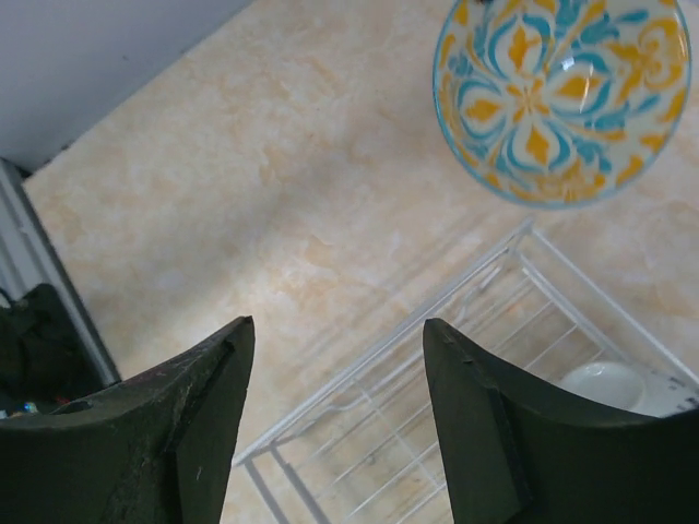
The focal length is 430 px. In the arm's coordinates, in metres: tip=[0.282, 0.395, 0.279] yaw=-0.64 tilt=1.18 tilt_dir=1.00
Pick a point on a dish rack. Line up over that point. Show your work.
Dish rack: at (355, 457)
Spot straight below the gripper: (390, 371)
Offset right in the image ≈ -0.034 m
Offset up in the image ≈ -0.075 m
Image right, in the arm's axes = (cos(yaw), sin(yaw)) = (cos(-0.64), sin(-0.64)) = (0.802, -0.597)
Image up, in the arm's axes = (-sin(yaw), cos(yaw)) = (0.597, 0.802)
Move = offset right × image right + offset up × image up = -0.034 × (0.802, -0.597) + (-0.075) × (0.597, 0.802) = (-0.072, -0.040) m
New position = tip + move = (0.282, 0.395) + (-0.072, -0.040) = (0.210, 0.355) m
Length of the move = √((-0.072)² + (-0.040)²) = 0.082 m
Lined up before moving (within 0.02 m)? 0.082 ≥ 0.02, so no
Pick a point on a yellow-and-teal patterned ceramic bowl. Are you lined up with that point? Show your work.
Yellow-and-teal patterned ceramic bowl: at (561, 93)
Spot straight below the gripper: (390, 371)
Offset right in the image ≈ 0.116 m
Offset up in the image ≈ 0.142 m
Image right, in the arm's axes = (cos(yaw), sin(yaw)) = (cos(-0.64), sin(-0.64)) = (0.802, -0.597)
Image up, in the arm's axes = (-sin(yaw), cos(yaw)) = (0.597, 0.802)
Move = offset right × image right + offset up × image up = 0.116 × (0.802, -0.597) + 0.142 × (0.597, 0.802) = (0.178, 0.045) m
New position = tip + move = (0.282, 0.395) + (0.178, 0.045) = (0.460, 0.440) m
Length of the move = √(0.178² + 0.045²) = 0.184 m
Lined up (within 0.02 m)? 0.184 ≥ 0.02, so no
